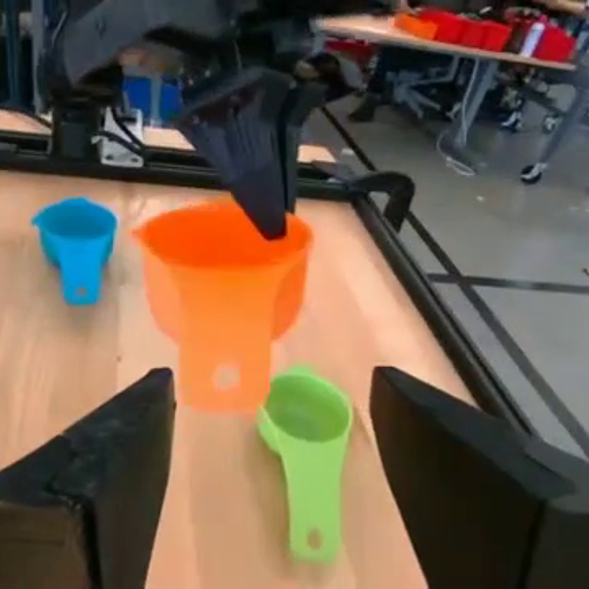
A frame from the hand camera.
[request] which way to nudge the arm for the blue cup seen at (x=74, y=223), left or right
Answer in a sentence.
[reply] To line up with the blue cup seen at (x=74, y=223), the gripper must shift left.
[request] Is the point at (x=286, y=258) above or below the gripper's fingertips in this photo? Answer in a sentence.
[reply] The point at (x=286, y=258) appears above the gripper's fingertips in the photo.
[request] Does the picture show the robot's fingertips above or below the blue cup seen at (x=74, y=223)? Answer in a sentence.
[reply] In the picture, the robot's fingertips are below the blue cup seen at (x=74, y=223).
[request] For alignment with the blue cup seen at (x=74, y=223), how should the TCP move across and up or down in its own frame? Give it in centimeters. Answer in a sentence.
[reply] The alignment correction needed for the blue cup seen at (x=74, y=223) in gripper coordinates is 15.2 centimetres to the left and 5.6 centimetres down.
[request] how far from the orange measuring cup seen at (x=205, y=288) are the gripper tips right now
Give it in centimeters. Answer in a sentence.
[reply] The gap from the gripper tips to the orange measuring cup seen at (x=205, y=288) is around 9.4 centimetres.
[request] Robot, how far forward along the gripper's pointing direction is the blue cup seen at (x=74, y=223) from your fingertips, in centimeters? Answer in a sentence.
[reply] In the gripper's forward direction, the gap from the tips to the blue cup seen at (x=74, y=223) measures 40.6 centimetres.
